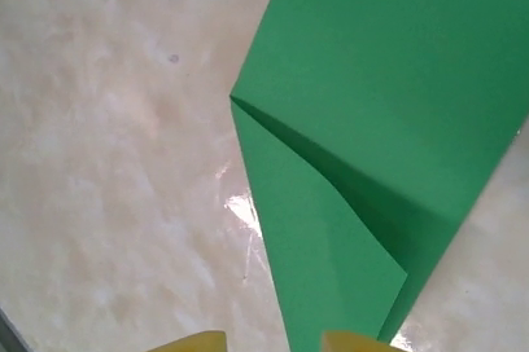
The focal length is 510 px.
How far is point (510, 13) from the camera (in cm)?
15.0
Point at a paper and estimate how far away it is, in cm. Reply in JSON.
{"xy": [428, 66], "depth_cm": 16.2}
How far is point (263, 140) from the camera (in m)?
0.191
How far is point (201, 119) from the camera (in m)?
0.207
